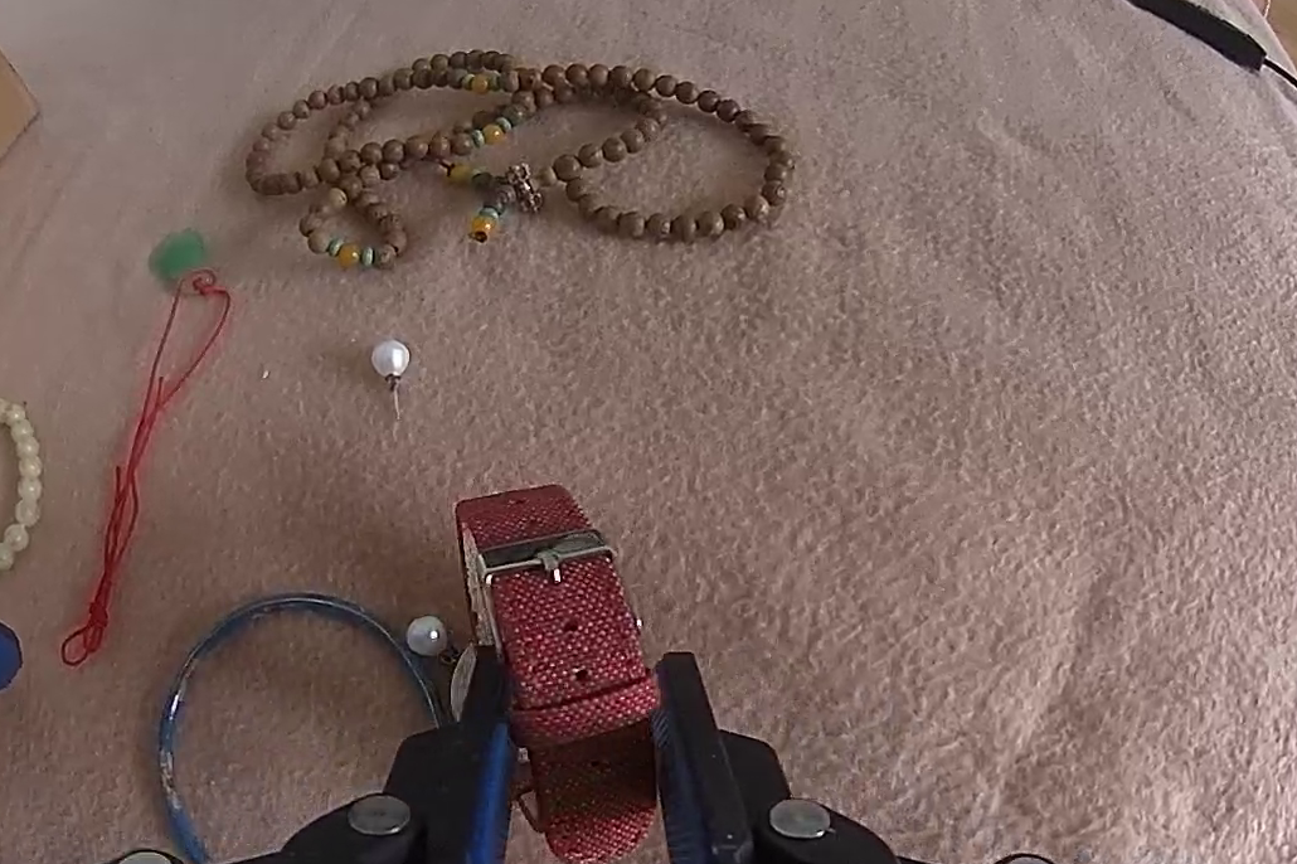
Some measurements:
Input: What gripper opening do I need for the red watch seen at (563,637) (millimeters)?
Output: 19 mm
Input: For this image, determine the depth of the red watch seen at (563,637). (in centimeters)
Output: 10.4 cm
